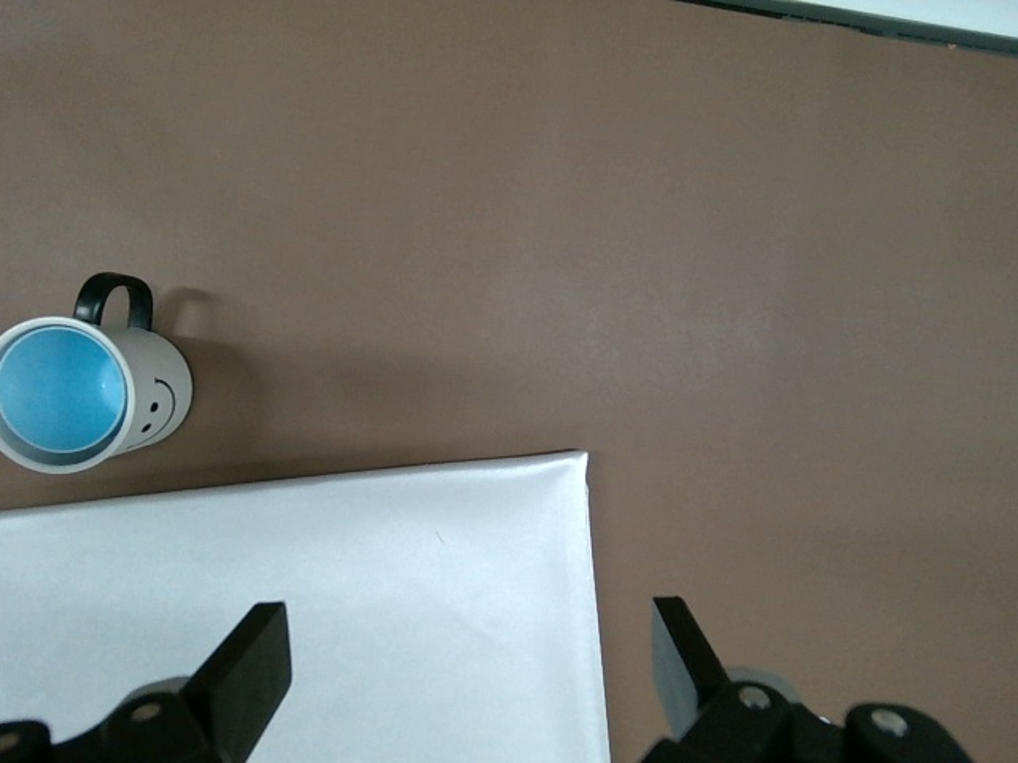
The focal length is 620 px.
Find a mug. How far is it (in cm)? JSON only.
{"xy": [93, 393], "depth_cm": 41.0}
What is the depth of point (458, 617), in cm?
46.4
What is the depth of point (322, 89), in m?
0.448
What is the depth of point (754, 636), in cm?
47.6
